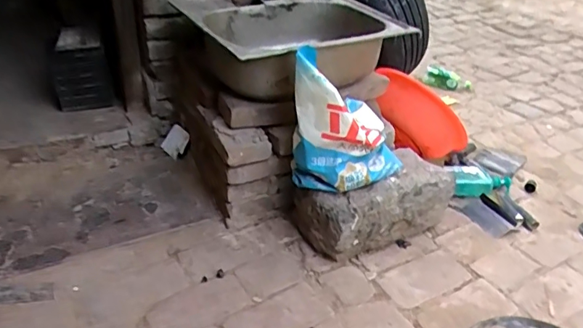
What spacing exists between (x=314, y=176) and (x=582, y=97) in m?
1.564

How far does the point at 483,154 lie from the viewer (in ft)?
5.278

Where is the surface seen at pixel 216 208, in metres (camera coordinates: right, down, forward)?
(-0.197, 0.118, 1.274)

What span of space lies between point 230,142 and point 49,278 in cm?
51.1

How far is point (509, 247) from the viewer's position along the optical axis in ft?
4.193

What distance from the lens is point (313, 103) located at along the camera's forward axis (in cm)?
102.2

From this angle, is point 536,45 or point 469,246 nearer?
point 469,246

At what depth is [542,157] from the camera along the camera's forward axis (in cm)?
166.4

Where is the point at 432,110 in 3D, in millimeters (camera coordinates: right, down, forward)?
(395, -150, 1349)

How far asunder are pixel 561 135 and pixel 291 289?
4.187ft

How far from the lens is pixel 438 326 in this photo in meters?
1.037

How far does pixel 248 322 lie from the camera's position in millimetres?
1016

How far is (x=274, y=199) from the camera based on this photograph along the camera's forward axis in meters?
1.267

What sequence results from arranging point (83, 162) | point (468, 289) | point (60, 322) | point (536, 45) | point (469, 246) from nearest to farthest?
point (60, 322) → point (468, 289) → point (469, 246) → point (83, 162) → point (536, 45)

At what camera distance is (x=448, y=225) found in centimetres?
133.6

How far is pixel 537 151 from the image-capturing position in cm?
169.8

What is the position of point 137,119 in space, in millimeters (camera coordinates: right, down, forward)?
(-478, -139, 1503)

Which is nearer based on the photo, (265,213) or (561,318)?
(561,318)

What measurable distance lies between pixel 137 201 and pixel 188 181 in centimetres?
14.6

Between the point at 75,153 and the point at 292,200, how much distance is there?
2.181 ft

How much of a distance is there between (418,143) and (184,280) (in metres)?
0.730

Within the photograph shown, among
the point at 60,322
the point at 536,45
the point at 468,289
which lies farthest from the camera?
the point at 536,45

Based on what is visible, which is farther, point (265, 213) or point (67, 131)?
point (67, 131)
